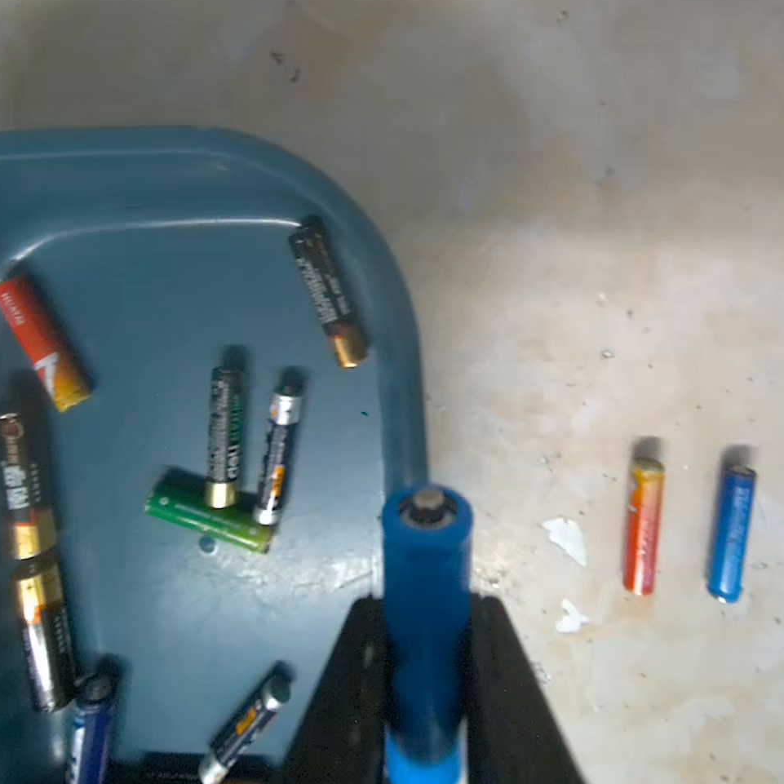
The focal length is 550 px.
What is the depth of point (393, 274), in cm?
11.7
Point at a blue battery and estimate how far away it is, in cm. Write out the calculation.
Pixel: (425, 541)
Edges: (389, 644), (462, 644)
Size in pixels = 462 - 389 = 73 px
Actual size: about 1.1 cm
Distance from the camera = focal length * actual size / size in pixels = 550 * 1.1 / 73 = 8.3 cm
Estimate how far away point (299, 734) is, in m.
0.065
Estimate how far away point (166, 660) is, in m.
0.199
